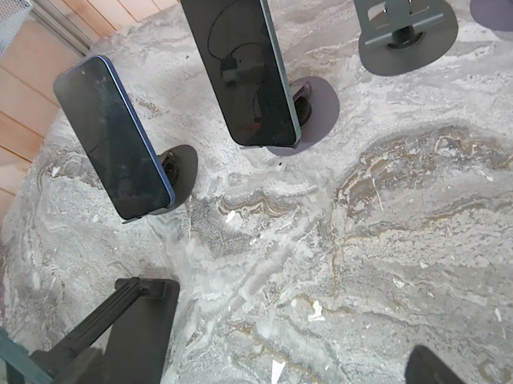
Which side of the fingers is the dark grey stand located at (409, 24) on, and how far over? right by 11.7 cm
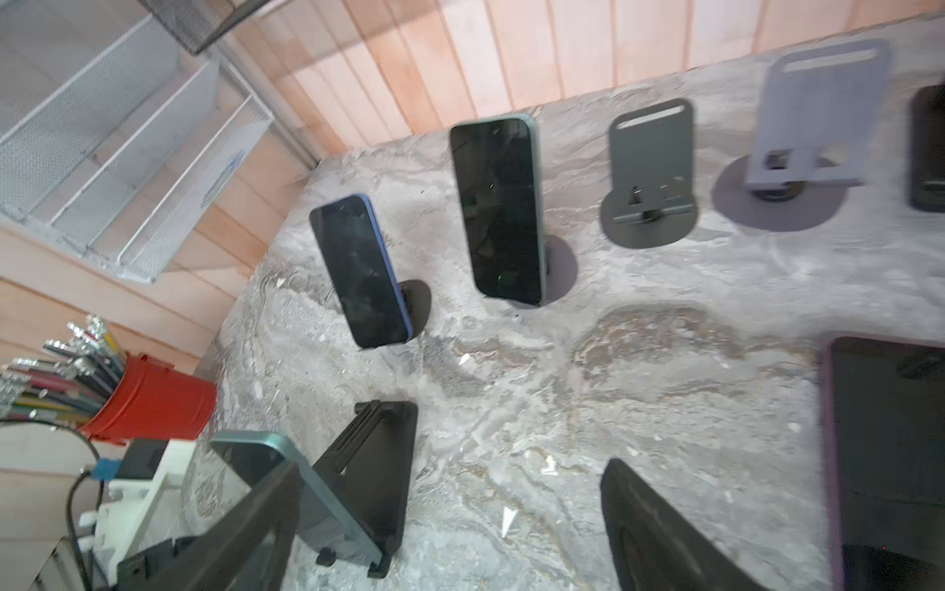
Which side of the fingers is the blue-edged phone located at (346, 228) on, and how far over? left by 10.8 cm
